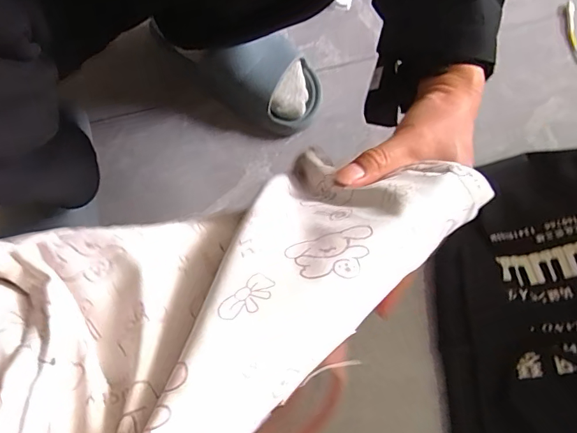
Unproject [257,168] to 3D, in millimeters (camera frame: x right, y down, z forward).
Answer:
(-43, -65, 618)

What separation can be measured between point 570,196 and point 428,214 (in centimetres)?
41.1

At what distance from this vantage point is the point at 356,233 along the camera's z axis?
0.254 m

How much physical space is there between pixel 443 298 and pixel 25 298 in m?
0.449

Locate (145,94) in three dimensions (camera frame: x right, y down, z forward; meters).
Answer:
(-0.207, -0.175, 0.661)

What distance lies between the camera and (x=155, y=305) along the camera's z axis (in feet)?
0.759

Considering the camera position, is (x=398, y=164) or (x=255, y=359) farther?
(x=398, y=164)

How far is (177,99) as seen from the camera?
653 mm

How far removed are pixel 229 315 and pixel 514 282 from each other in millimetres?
457

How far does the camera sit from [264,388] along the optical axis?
0.640ft

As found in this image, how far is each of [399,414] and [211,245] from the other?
1.158ft

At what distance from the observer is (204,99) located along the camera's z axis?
640mm

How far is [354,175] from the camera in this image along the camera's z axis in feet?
1.070

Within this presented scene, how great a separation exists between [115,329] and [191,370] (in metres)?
0.066

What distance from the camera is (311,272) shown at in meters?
0.233

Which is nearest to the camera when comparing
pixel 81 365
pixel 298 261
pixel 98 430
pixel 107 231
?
pixel 98 430

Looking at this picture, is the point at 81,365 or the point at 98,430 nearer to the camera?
the point at 98,430

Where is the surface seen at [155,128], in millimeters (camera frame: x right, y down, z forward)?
(-190, -124, 648)

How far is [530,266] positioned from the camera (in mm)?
553

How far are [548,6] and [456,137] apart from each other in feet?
1.772

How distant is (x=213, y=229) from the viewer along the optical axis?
1.028 ft

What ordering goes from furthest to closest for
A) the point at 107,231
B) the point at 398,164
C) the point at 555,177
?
the point at 555,177
the point at 398,164
the point at 107,231

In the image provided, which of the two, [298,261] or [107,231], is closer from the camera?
[298,261]
